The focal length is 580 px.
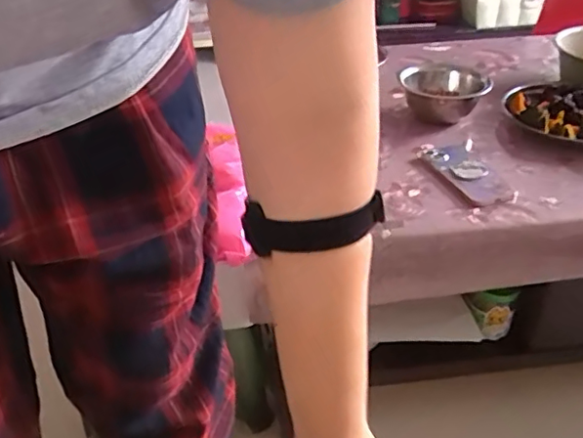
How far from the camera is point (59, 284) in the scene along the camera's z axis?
0.482m

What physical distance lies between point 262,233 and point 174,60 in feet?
0.608

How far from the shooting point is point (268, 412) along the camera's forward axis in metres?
1.144

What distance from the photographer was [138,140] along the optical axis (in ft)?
1.455

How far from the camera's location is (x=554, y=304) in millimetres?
1201

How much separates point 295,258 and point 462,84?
2.899ft

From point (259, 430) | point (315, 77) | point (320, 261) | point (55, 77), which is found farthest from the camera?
point (259, 430)

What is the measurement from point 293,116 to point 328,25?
0.160ft

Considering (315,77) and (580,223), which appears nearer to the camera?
(315,77)

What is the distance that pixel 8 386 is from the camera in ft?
1.726

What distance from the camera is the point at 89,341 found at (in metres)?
0.532

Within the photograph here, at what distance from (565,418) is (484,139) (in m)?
0.755

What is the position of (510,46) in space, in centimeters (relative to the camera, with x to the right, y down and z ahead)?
(52.8, -41.6, 142.3)

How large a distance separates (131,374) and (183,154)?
212 mm

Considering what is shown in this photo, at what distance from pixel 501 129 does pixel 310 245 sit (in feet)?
2.843

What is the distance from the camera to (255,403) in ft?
3.729

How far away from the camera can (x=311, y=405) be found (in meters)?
0.386

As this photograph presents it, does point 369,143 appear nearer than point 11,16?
No

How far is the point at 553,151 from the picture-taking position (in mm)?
997

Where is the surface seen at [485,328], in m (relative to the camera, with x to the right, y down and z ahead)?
(0.348, 0.197, 1.055)

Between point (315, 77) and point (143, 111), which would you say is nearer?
point (315, 77)

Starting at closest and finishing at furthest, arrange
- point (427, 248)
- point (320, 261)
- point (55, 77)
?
1. point (320, 261)
2. point (55, 77)
3. point (427, 248)

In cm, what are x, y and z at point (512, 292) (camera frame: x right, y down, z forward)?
(38.8, 13.0, 103.5)
